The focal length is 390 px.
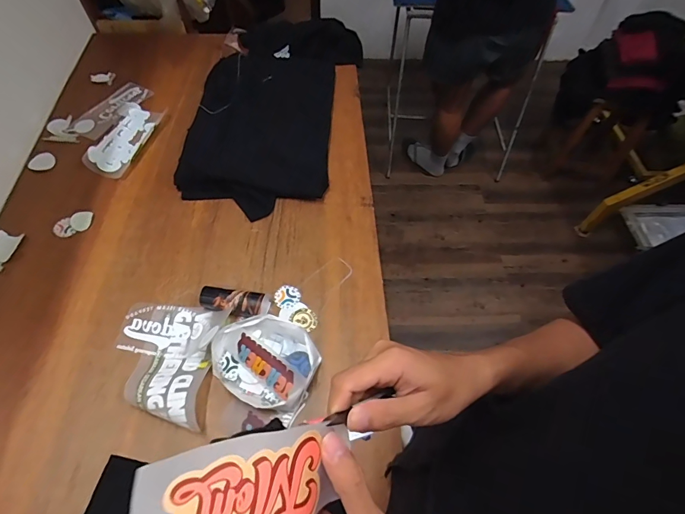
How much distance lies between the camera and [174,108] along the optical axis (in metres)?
1.16

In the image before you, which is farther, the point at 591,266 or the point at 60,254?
the point at 591,266

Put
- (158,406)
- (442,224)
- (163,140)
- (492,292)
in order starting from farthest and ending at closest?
(442,224) → (492,292) → (163,140) → (158,406)

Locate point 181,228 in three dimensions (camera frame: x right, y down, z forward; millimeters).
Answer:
(-389, -70, 939)

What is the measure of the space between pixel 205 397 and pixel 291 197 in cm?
50.2

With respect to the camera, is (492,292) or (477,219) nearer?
(492,292)

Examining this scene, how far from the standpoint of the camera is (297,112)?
3.558 feet

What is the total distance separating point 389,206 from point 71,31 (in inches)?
55.39

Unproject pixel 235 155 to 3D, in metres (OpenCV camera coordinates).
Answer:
(-0.258, -0.246, 0.937)

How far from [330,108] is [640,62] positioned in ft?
4.96

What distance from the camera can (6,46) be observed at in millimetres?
1059

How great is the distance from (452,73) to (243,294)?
1.23 m

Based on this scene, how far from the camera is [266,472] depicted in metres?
0.22

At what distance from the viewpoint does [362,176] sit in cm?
103.8

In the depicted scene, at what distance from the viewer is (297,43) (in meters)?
1.27

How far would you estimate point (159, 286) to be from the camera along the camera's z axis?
84.2 cm

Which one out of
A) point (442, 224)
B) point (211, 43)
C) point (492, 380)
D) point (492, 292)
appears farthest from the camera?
point (442, 224)

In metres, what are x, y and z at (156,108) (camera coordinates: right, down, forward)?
(-0.559, -0.447, 1.164)

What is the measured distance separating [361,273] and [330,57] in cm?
80.1

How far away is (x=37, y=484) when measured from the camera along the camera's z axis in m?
0.65

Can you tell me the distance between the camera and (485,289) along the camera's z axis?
1768mm

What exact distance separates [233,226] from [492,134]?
5.972 ft

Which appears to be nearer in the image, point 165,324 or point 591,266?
point 165,324
